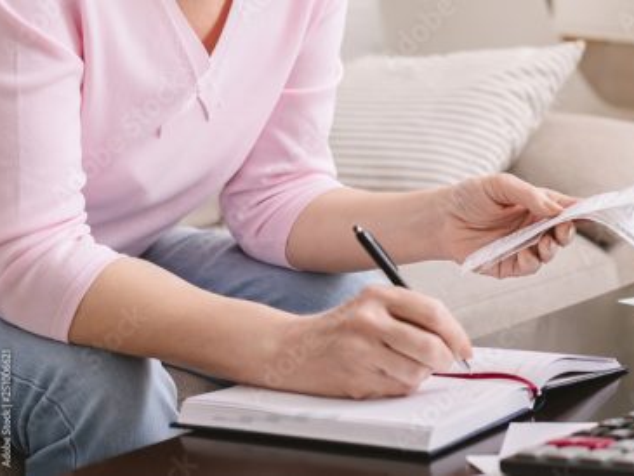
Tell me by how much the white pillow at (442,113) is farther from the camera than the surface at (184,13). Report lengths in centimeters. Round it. The white pillow at (442,113) sits 85 cm further back.
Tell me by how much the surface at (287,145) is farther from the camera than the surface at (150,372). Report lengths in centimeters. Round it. The surface at (287,145) sits 30 cm further back.
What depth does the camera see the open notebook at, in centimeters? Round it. I'd estimate 138 cm.
